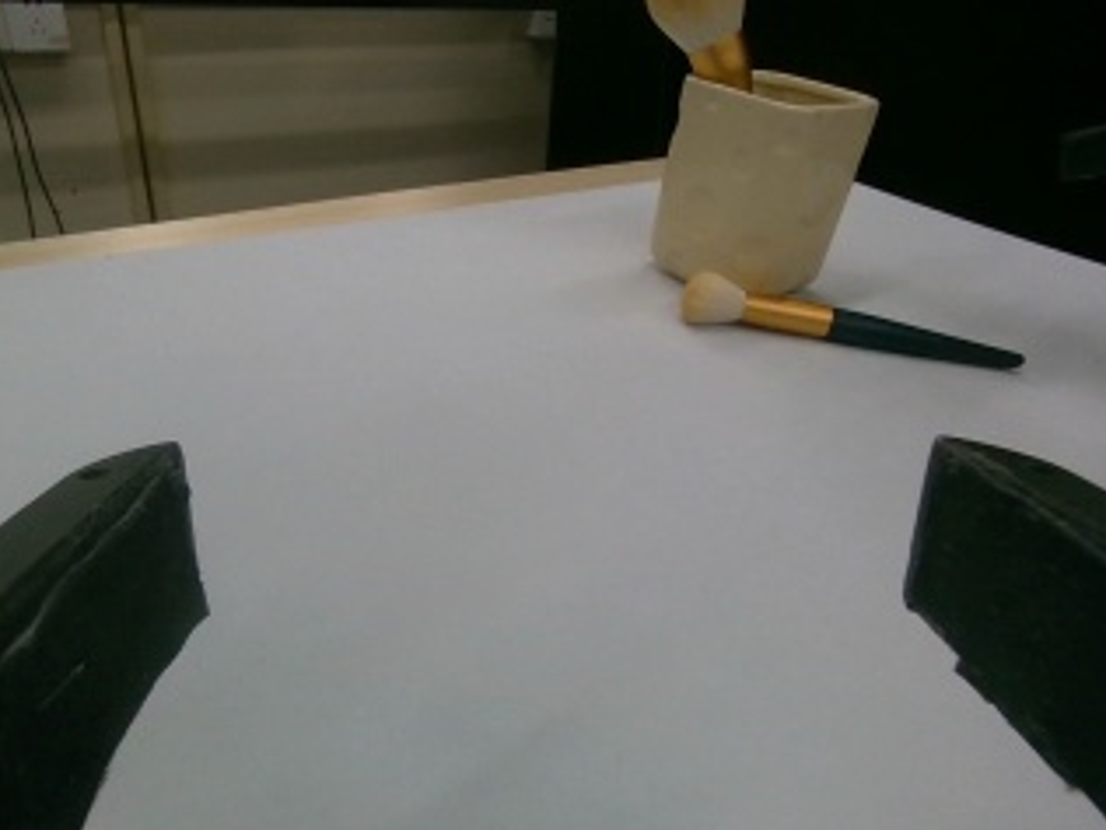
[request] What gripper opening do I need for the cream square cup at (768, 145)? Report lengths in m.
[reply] The cream square cup at (768, 145): about 0.096 m.
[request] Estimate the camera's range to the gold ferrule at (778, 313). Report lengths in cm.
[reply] Close to 39.7 cm.
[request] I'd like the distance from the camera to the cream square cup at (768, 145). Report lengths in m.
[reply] Its depth is about 0.375 m.
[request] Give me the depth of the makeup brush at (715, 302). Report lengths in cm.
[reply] Estimated at 39.4 cm.
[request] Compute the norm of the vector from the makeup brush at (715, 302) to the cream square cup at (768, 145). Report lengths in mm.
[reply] Just about 80 mm.
